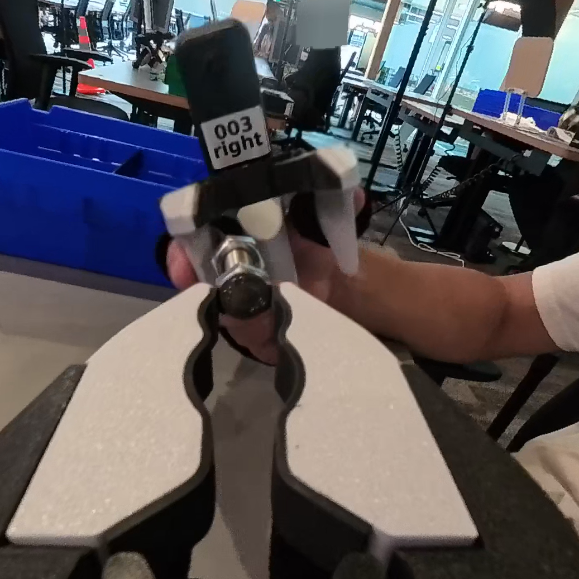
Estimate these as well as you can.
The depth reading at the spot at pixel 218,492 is 24.8 cm.
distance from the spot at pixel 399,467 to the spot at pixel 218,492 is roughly 20.6 cm
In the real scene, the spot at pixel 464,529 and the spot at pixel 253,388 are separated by 28.2 cm, point to point.
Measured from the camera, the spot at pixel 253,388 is 33.7 cm away.
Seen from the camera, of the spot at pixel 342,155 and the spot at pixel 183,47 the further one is the spot at pixel 183,47.
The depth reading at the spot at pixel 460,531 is 6.3 cm.
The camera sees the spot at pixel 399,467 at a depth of 7.3 cm.
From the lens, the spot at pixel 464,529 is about 6.4 cm away.
